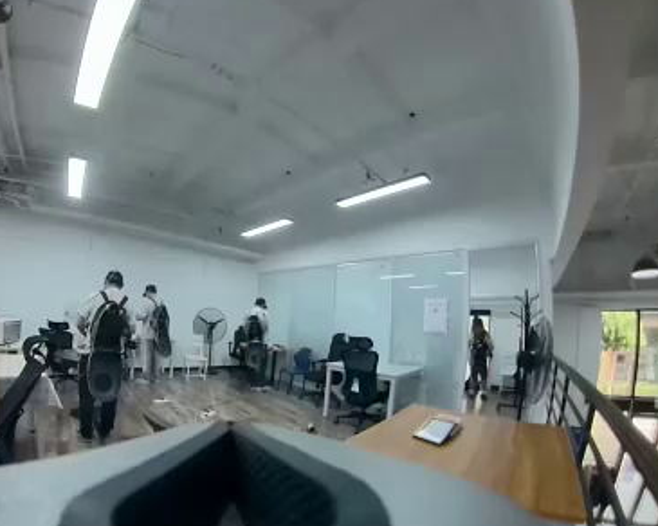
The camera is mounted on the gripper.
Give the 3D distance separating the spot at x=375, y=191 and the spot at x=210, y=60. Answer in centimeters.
232.5 centimeters
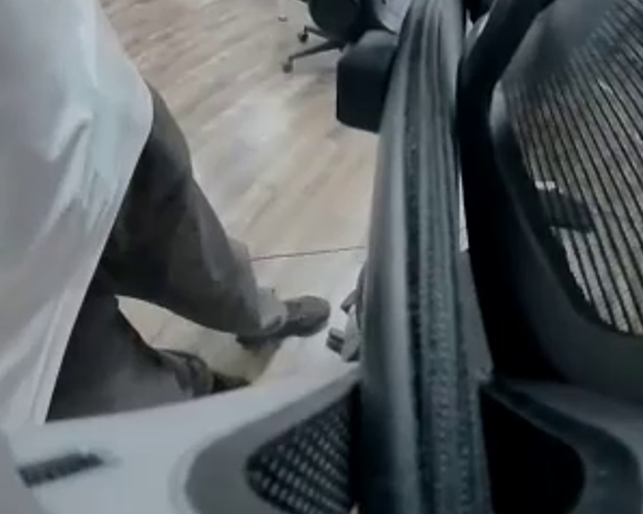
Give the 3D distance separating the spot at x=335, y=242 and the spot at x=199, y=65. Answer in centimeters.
125.5 centimeters
